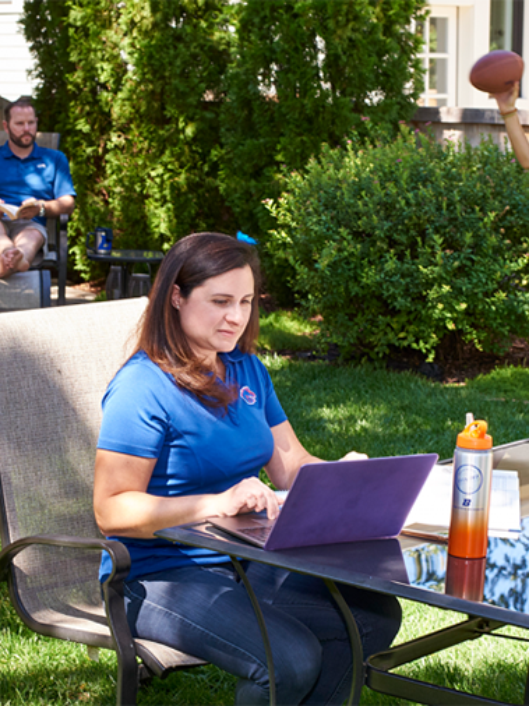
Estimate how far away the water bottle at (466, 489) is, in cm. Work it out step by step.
Endpoints: (475, 419), (466, 559)
Physical size ≈ 26.4 cm
Apparent size = √((475 − 466)² + (559 − 419)²) = 140 px
Focal length ≈ 1270 px
Depth = focal length × physical size / apparent size = 1270 × 26.4 / 140 = 239.5 cm
